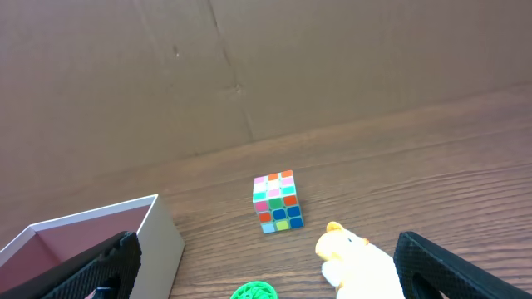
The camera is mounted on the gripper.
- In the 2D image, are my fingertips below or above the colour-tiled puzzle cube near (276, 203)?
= below
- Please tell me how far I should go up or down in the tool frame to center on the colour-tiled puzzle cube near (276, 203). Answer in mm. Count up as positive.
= -132
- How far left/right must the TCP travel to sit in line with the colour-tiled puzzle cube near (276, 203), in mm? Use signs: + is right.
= 15
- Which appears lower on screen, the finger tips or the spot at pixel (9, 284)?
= the spot at pixel (9, 284)
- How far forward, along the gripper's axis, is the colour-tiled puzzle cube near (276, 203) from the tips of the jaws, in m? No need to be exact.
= 0.21
